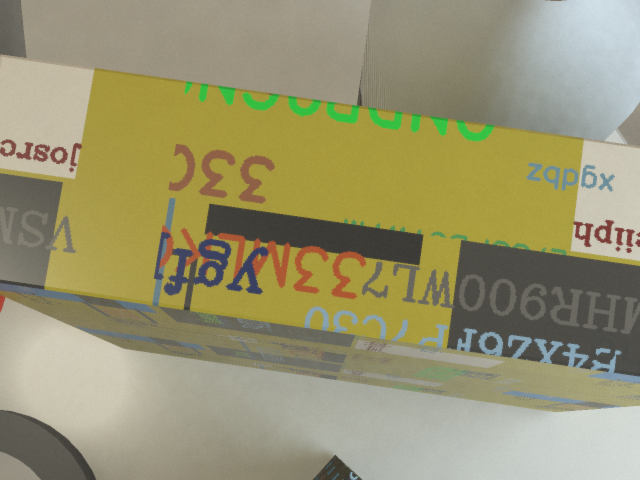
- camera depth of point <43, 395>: 60.8cm.
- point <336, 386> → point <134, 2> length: 20.9cm.
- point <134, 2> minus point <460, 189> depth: 30.6cm.
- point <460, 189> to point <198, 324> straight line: 8.8cm.
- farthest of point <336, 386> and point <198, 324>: Point <336, 386>.
